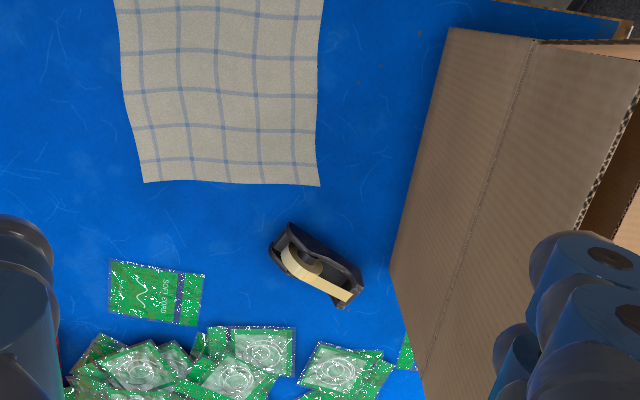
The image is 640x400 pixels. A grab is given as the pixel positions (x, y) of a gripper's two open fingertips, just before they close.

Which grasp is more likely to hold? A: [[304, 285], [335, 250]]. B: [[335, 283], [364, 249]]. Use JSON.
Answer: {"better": "A", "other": "finger_hits_object"}

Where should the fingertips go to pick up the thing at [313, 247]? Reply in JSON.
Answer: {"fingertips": [[300, 283], [334, 247]]}

